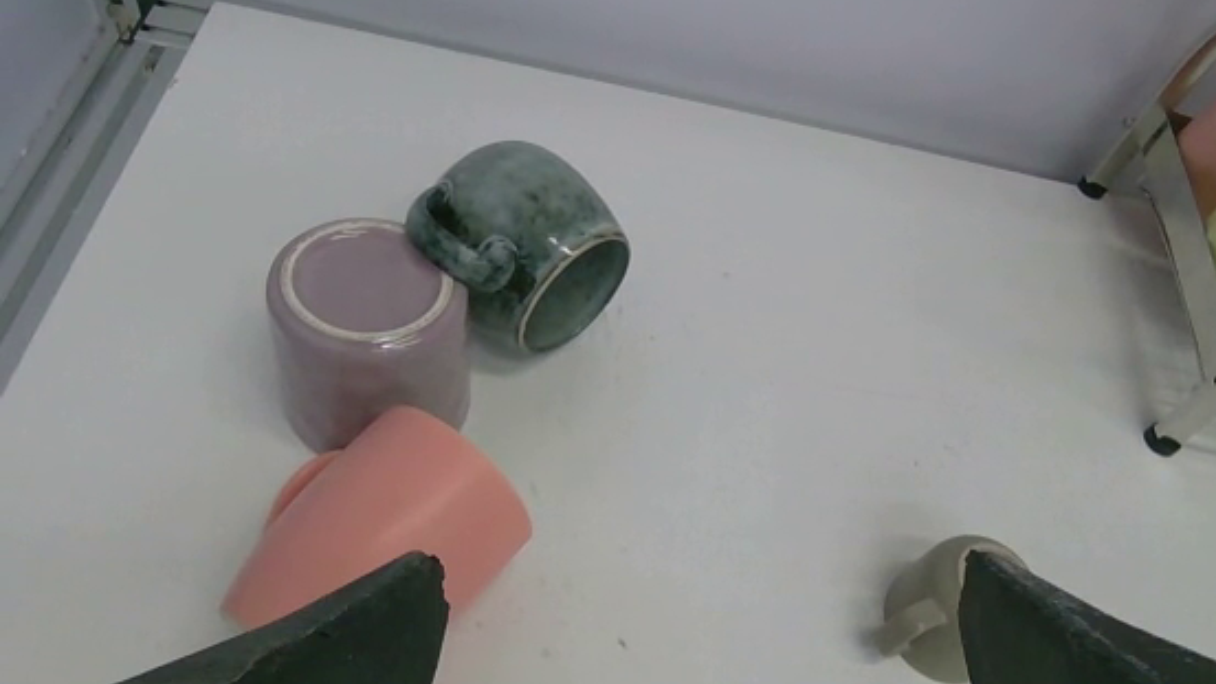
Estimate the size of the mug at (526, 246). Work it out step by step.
Physical size ≈ 10.6 cm
Endpoints: (462, 161), (586, 326)
Size in pixels = √((586 − 462)² + (326 − 161)²) = 206 px
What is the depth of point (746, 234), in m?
0.574
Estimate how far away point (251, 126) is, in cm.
51.8
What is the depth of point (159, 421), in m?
0.401
